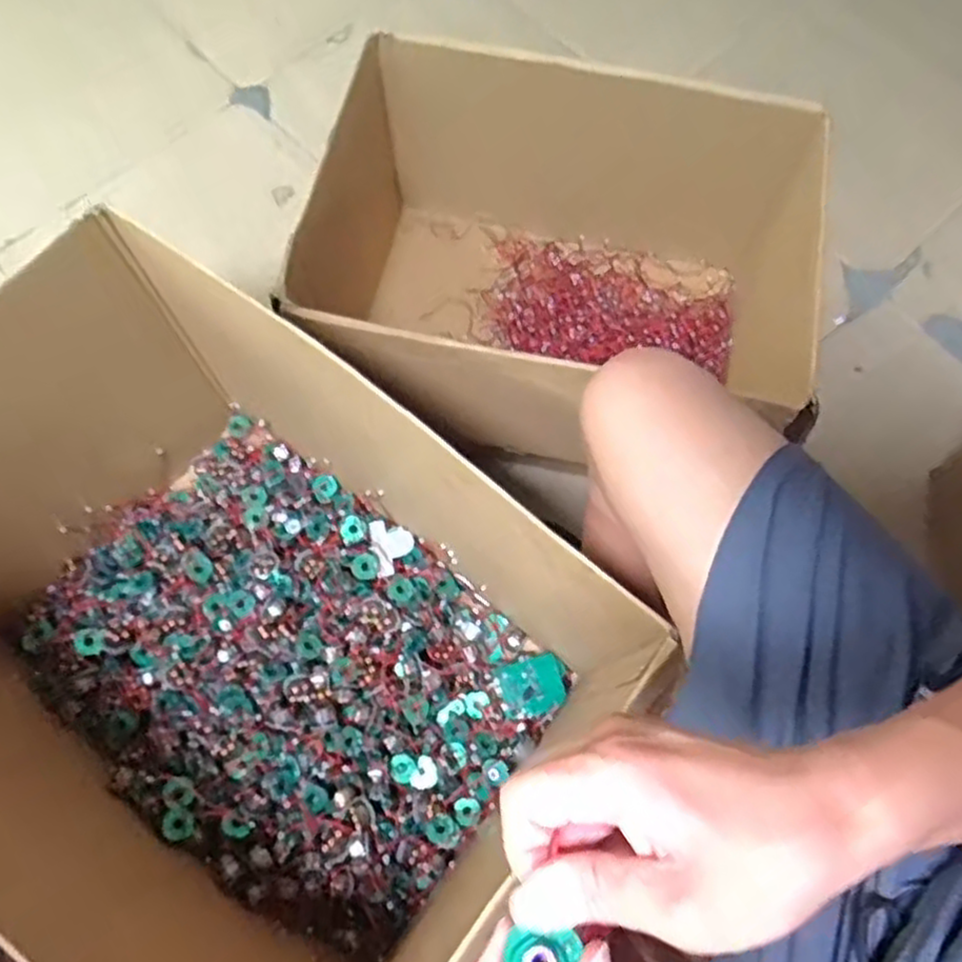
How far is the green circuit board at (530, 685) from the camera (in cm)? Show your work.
Edges: (499, 695), (566, 670)
Actual span: about 9.4 cm
Span in pixels = sqrt((566 - 499)^2 + (695 - 670)^2) = 72 px
Focal length: about 740 px
Depth = focal length * actual span / span in pixels = 740 * 9.4 / 72 = 96.6 cm
